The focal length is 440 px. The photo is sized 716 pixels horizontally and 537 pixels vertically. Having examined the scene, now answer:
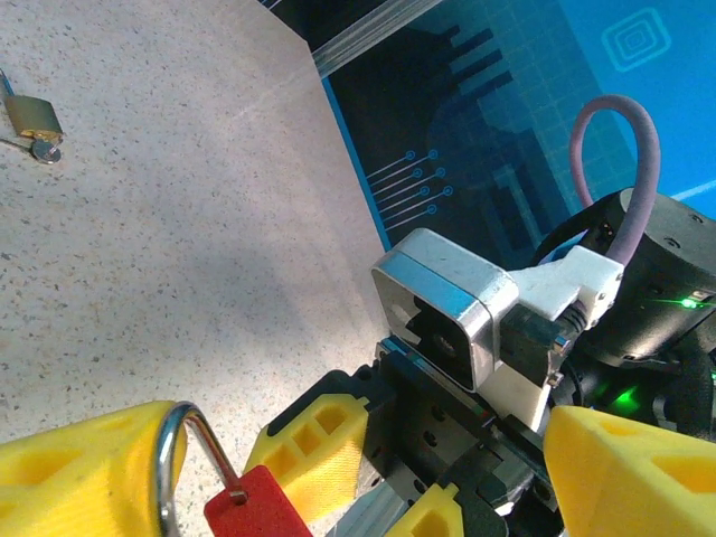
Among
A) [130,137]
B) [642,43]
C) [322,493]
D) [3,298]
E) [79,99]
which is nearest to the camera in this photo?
[322,493]

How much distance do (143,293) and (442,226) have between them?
0.578m

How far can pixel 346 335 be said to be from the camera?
534 mm

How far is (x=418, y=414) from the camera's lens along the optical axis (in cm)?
17.5

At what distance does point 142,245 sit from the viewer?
319 mm

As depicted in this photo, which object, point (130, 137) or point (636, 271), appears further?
point (130, 137)

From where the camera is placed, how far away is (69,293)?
0.259m

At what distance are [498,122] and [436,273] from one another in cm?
69.7

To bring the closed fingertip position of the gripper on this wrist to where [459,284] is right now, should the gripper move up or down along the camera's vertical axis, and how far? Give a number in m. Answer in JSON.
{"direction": "up", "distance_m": 0.029}

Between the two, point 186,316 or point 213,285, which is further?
point 213,285

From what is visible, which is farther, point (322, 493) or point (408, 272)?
point (322, 493)

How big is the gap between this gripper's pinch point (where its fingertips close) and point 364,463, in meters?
0.099

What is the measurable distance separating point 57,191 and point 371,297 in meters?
0.430

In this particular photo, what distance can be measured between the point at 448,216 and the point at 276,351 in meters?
0.476

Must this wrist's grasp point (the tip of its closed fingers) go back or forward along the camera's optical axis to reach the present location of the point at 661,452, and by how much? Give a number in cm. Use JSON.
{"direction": "back", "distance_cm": 2.4}

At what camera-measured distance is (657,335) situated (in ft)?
0.570

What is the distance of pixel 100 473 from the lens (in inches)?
2.59

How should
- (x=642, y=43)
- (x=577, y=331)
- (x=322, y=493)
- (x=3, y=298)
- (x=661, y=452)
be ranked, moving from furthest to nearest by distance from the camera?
(x=642, y=43) > (x=3, y=298) > (x=322, y=493) > (x=577, y=331) > (x=661, y=452)

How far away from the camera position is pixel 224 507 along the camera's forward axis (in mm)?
122

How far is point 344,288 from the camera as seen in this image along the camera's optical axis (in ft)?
1.886

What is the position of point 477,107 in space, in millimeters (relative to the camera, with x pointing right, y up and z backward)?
(209, 280, -759)

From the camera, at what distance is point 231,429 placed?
0.326m

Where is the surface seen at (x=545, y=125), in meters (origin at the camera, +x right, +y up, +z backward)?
(0.308, 0.233, -0.711)

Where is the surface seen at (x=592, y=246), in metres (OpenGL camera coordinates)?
(0.099, 0.009, -0.182)

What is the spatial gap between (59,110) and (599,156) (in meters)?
0.700

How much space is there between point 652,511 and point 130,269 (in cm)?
31.6

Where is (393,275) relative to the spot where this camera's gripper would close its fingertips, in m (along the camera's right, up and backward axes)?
(0.010, 0.032, -0.042)
